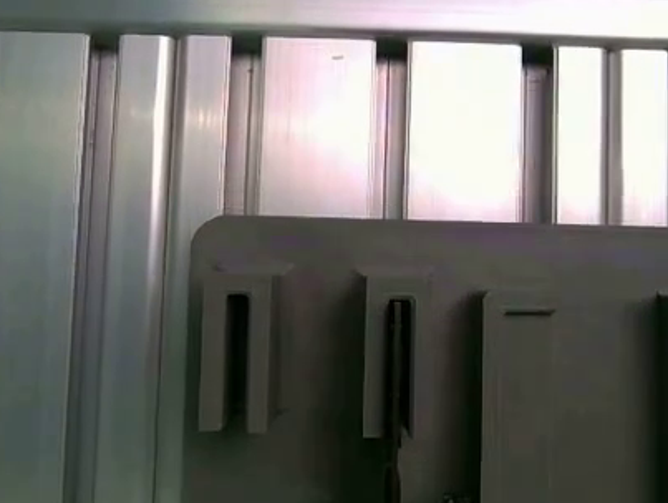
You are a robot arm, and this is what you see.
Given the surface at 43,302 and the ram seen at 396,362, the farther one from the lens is the surface at 43,302.
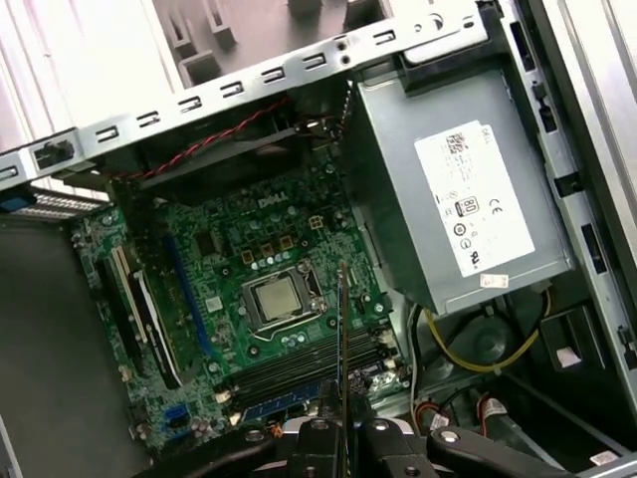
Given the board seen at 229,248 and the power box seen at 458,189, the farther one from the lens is the board.
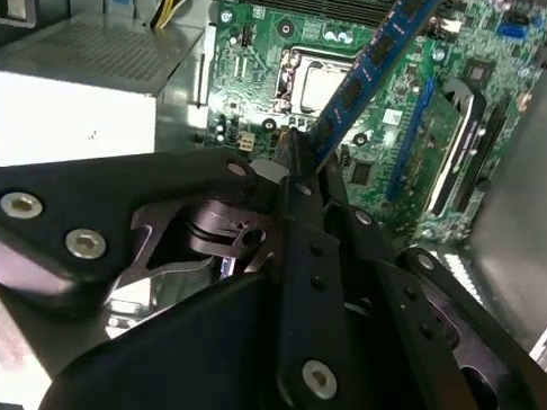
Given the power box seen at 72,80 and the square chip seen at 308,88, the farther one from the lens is the square chip.
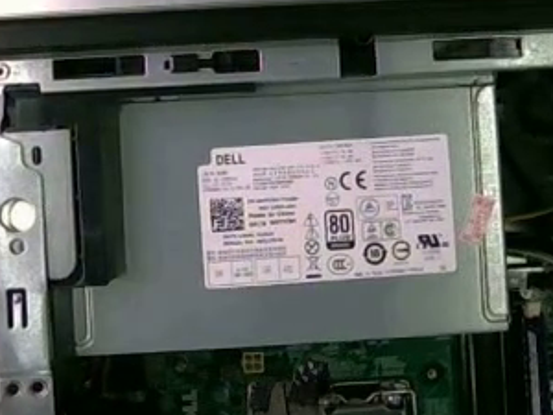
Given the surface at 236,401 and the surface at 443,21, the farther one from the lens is the surface at 236,401.
